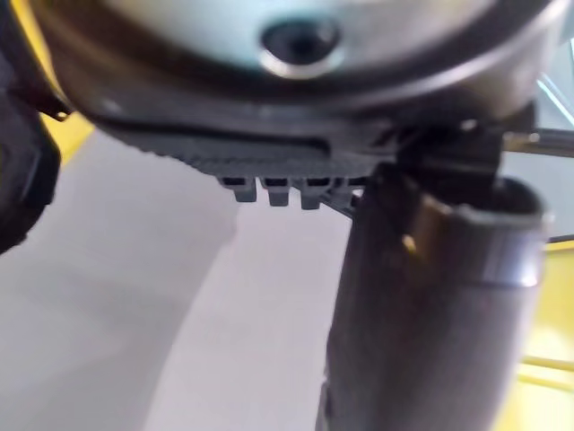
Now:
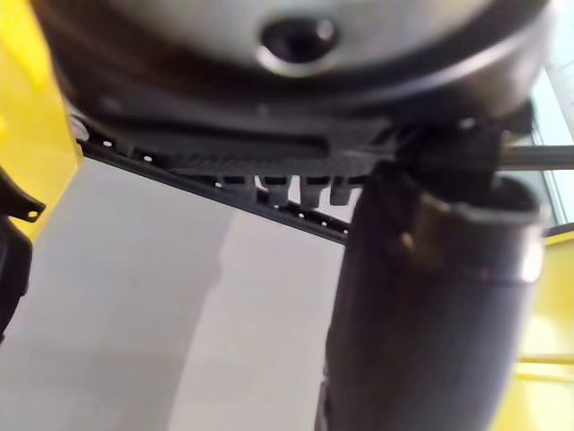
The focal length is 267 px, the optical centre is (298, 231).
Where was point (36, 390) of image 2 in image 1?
[54, 314]
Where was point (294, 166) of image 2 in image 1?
on the gripper
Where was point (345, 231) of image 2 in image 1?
hidden
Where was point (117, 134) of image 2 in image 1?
on the gripper
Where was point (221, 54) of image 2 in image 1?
moved
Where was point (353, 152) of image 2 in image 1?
on the gripper
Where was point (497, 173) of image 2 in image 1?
on the gripper
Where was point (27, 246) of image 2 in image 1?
[54, 154]
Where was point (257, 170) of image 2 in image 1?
on the gripper
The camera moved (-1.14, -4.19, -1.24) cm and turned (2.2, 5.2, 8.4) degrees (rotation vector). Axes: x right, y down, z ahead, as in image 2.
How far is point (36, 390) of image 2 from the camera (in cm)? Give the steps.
Same point in image 1: (54, 314)
Lens distortion: too large to triangulate
Estimated depth ≈ 53.1 cm
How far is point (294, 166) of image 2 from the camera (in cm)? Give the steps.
Same point in image 1: it moves with the camera, so can't triangulate
Estimated depth ≈ 7.0 cm
